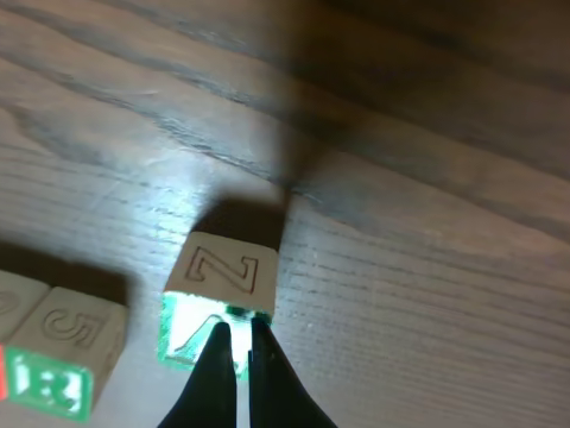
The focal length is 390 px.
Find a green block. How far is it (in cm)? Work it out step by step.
Position in the image: (50, 384)
Endpoints: (8, 373), (91, 397)
Span in pixels = √((91 − 8)² + (397 − 373)²) = 86 px
Actual span ≈ 3.0 cm
Depth = focal length × actual span / span in pixels = 390 × 3.0 / 86 = 13.6 cm
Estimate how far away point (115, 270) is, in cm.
13.9
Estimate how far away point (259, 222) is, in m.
0.12
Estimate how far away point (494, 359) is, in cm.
13.2
